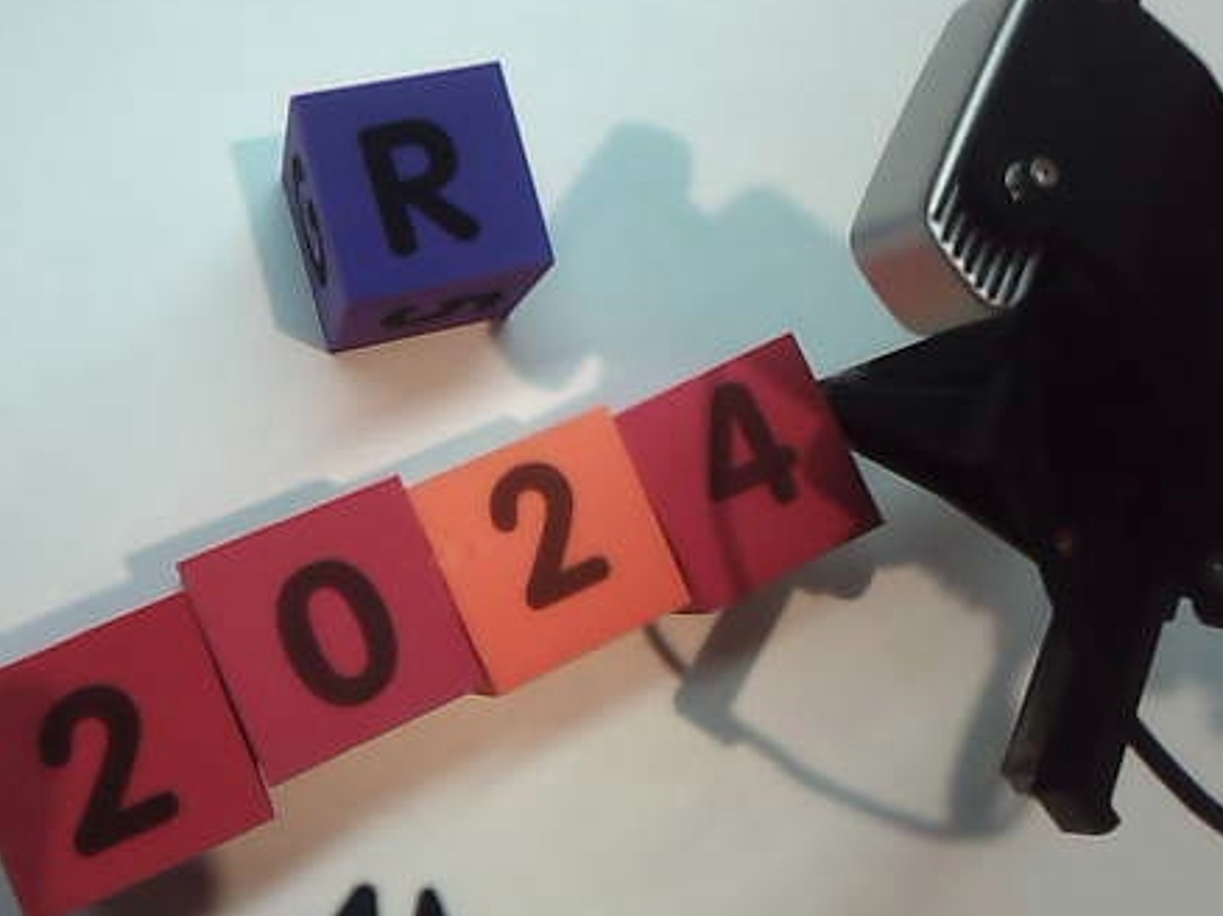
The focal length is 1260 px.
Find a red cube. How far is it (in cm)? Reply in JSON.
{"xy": [744, 456], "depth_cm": 29.6}
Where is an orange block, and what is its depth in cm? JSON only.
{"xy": [557, 559], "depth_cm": 28.2}
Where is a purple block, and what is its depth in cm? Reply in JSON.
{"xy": [409, 182], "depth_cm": 28.8}
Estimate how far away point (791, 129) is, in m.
0.370
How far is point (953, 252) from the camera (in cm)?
19.8
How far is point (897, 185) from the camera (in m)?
0.211
